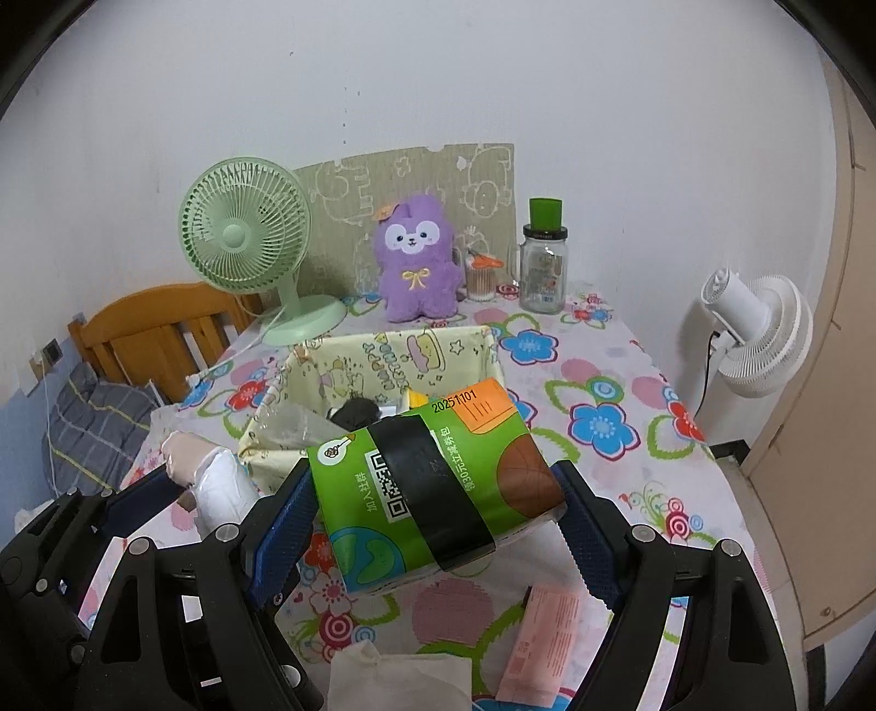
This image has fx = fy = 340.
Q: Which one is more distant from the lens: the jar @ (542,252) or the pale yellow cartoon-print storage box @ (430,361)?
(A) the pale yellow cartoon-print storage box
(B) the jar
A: (B)
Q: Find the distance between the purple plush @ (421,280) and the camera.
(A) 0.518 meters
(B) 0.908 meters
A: (A)
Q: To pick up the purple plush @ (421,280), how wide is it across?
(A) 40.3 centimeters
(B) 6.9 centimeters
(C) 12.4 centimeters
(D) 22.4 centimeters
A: (C)
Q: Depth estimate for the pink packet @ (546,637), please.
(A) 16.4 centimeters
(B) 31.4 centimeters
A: (A)
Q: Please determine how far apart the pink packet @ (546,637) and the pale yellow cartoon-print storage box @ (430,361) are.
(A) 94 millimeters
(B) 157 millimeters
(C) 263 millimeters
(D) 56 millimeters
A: (C)
